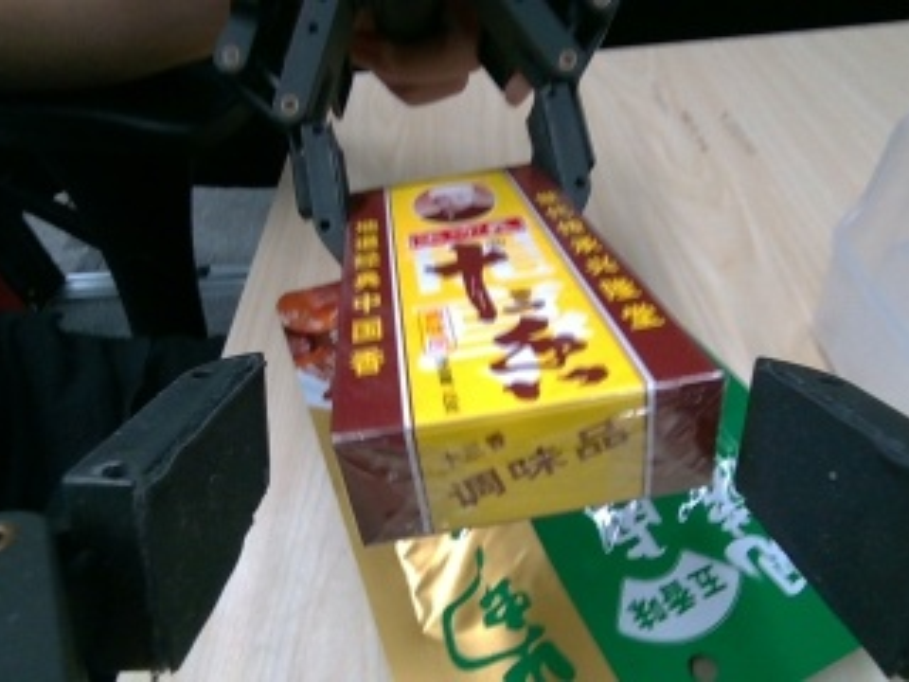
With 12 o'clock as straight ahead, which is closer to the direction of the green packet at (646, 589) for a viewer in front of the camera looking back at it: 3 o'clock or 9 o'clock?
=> 9 o'clock
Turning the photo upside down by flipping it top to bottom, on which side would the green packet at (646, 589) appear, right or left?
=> right
